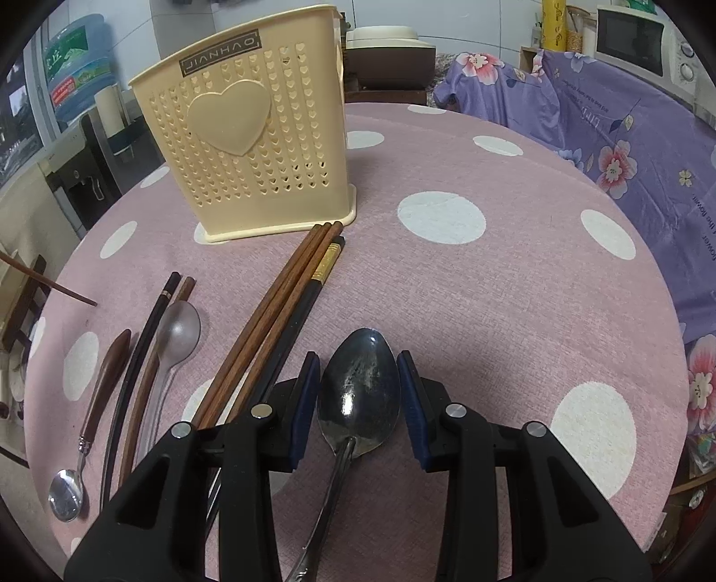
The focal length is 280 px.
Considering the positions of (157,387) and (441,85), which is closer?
(157,387)

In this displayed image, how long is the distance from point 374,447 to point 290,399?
4.4cm

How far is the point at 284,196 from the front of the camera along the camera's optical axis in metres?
0.181

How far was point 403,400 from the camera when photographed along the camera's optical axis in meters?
0.099

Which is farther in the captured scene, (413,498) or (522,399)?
(522,399)

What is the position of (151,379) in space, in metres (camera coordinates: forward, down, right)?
(0.129, 0.056, -0.129)

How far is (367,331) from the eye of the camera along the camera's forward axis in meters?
0.117

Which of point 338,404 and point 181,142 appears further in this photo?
point 181,142

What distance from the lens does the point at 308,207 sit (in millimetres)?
189

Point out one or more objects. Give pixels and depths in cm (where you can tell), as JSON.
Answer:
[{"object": "brown stick", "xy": [49, 281]}, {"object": "translucent plastic spoon", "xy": [177, 334], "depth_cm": 13.6}, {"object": "tarnished metal spoon", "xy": [358, 394], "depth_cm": 10.1}, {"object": "brown handle", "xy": [94, 403]}, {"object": "round table", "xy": [492, 287], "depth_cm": 15.3}, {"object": "gold band", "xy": [326, 264]}]

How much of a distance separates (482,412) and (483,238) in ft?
0.401

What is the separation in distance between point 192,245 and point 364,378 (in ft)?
0.650

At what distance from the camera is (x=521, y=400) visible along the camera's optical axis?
10.8cm

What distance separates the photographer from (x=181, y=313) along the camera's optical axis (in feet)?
0.467

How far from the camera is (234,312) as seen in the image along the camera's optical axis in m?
0.159

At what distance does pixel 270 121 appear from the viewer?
0.136 metres

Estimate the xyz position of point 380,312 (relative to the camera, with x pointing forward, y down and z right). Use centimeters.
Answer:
(15.0, 1.3, 1.2)

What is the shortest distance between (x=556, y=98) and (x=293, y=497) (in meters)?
1.011
